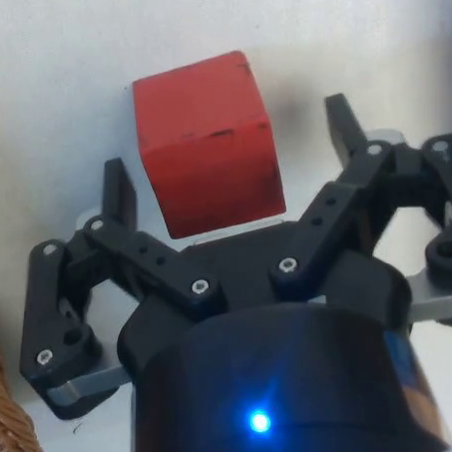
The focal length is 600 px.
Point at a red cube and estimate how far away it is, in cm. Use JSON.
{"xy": [205, 131], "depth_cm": 21.6}
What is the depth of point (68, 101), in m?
0.259
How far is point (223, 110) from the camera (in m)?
0.221
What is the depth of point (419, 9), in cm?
24.2
